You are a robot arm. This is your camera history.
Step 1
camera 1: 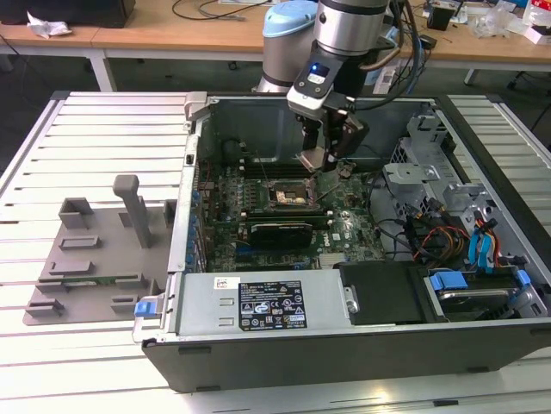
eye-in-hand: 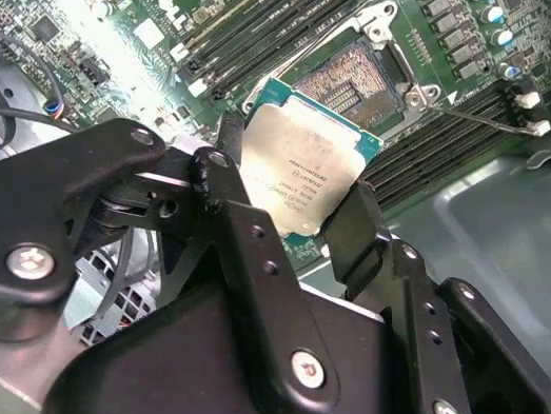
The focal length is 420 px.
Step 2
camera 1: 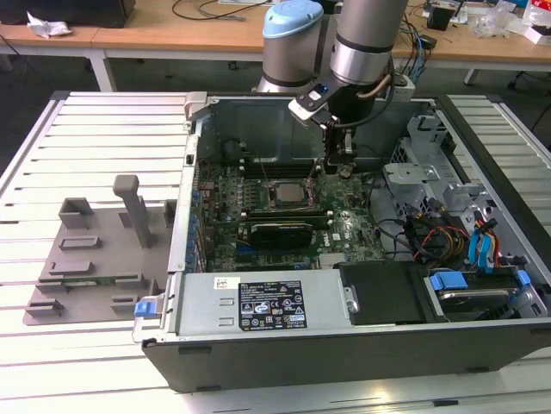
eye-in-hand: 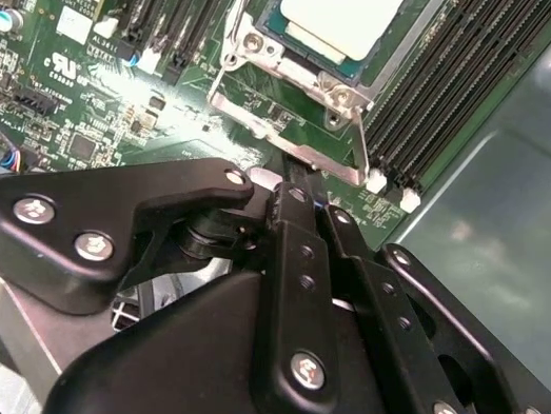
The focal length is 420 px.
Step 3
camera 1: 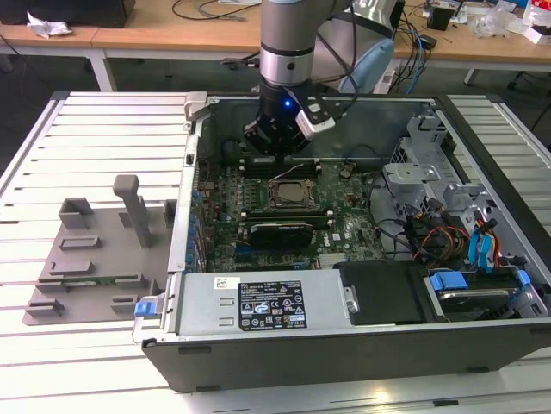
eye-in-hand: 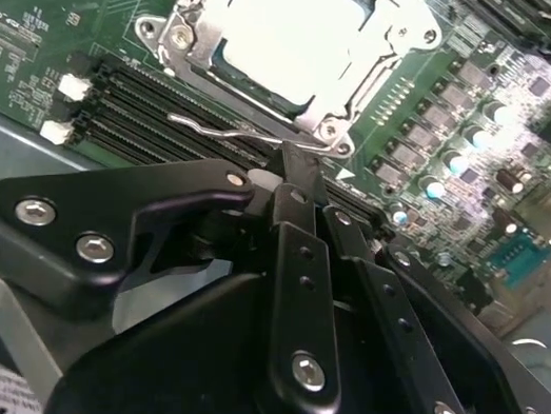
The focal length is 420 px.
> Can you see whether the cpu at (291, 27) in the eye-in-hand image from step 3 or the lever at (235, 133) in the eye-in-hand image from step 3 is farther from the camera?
The lever
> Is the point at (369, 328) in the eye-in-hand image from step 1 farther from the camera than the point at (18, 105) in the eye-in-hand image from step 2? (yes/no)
No
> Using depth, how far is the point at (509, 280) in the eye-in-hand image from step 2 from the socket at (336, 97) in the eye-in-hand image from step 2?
0.102 m
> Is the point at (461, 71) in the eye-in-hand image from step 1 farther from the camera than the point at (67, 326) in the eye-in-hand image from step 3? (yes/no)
Yes
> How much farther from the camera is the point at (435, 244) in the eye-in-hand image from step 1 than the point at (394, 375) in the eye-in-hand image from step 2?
0.179 m
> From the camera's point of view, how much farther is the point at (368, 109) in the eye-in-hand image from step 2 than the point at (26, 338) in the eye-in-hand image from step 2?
0.132 m
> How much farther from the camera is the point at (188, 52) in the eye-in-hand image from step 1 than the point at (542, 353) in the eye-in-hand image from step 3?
0.029 m
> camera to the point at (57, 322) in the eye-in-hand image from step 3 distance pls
0.066 m
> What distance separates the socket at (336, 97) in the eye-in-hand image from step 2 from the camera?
0.189 m
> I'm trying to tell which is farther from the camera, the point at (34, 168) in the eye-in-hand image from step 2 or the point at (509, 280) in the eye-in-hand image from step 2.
The point at (34, 168) in the eye-in-hand image from step 2
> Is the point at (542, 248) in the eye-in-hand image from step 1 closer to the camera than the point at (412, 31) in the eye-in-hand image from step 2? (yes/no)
No
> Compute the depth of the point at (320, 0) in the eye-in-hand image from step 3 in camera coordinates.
0.148 m
